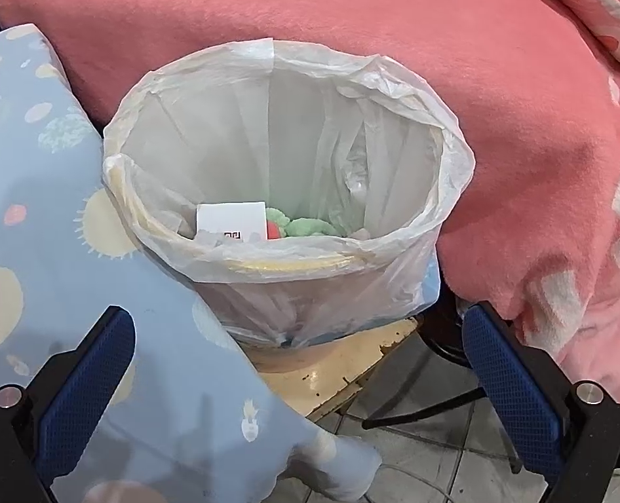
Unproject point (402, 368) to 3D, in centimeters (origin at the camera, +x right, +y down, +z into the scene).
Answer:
(22.8, 29.4, 96.3)

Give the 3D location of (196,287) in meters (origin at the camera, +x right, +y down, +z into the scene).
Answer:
(-0.063, 0.021, 0.222)

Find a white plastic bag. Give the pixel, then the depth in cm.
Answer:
(285, 188), 45.7 cm

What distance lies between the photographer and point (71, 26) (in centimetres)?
42.7

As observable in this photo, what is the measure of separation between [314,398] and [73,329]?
0.940 ft

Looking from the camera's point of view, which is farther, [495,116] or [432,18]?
[432,18]

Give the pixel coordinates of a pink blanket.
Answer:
(363, 18)

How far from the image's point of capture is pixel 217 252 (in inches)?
7.90

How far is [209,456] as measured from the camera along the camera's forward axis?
0.165 metres

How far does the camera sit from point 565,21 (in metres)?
0.413

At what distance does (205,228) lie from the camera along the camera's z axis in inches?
14.78

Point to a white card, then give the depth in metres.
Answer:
(231, 221), 0.385 metres

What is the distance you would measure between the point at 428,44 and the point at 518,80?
89 mm

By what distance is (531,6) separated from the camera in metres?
0.409

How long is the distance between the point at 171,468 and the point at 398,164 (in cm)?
28.0

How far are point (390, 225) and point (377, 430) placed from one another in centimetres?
67.4

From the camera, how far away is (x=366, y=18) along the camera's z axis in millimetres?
342

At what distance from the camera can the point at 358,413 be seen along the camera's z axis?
2.926 feet

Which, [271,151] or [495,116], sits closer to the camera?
[495,116]

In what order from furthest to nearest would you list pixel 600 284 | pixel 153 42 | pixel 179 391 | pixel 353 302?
pixel 153 42, pixel 600 284, pixel 353 302, pixel 179 391
